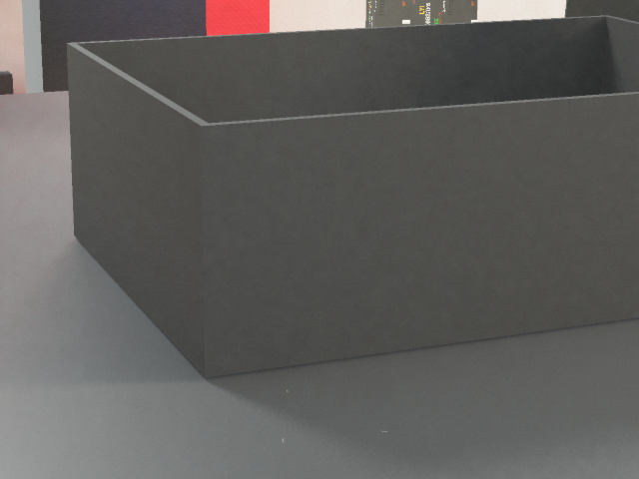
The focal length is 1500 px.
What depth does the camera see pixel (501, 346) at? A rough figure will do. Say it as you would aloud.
Seventy-five centimetres.

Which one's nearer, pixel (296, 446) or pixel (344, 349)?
Pixel (296, 446).

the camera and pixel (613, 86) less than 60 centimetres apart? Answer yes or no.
No.

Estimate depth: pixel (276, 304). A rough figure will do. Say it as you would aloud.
Seventy-one centimetres.

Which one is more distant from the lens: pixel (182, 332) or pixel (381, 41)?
Pixel (381, 41).

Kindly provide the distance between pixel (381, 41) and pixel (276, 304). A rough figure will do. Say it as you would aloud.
Thirty-two centimetres.

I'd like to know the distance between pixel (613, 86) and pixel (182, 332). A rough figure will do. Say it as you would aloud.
Forty-three centimetres.

